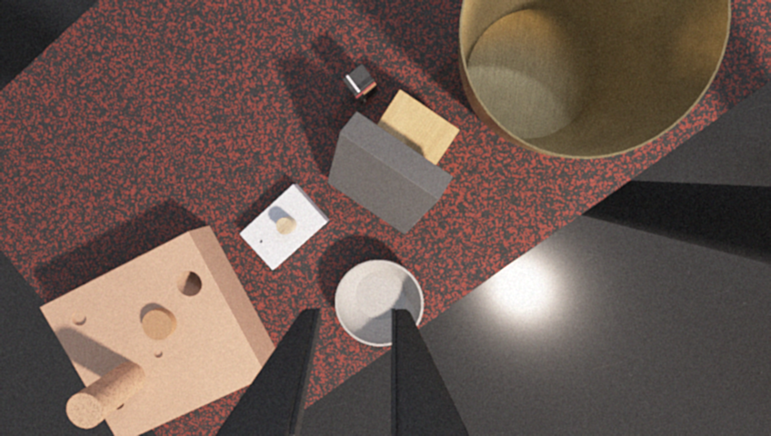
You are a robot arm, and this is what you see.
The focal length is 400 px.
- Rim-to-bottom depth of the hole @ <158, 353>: 4 millimeters
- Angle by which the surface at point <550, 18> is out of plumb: 90 degrees
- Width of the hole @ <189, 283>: 28 millimeters
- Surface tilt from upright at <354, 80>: 90 degrees
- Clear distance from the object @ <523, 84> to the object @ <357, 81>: 79 millimeters
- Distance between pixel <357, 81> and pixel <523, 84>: 174 millimeters
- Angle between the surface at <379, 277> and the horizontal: 0 degrees
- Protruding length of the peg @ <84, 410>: 62 millimeters
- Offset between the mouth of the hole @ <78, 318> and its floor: 4 millimeters
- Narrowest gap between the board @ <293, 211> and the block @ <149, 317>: 34 millimeters
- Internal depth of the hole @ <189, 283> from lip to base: 36 millimeters
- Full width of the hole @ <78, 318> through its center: 17 millimeters
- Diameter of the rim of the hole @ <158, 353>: 10 millimeters
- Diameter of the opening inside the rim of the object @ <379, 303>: 89 millimeters
